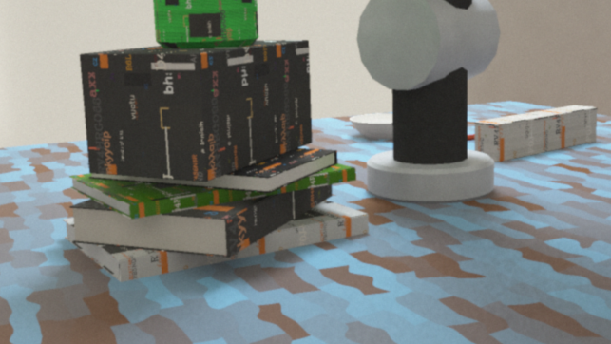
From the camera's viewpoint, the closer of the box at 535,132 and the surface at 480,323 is the surface at 480,323.
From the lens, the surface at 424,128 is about 34 inches away.
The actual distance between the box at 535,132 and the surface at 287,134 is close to 18 inches.
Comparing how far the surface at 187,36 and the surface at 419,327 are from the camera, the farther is the surface at 187,36.
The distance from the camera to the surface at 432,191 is 33 inches.
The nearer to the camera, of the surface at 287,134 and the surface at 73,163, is the surface at 287,134.
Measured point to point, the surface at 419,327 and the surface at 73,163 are 28 inches apart.
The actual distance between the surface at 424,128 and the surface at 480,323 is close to 14 inches.
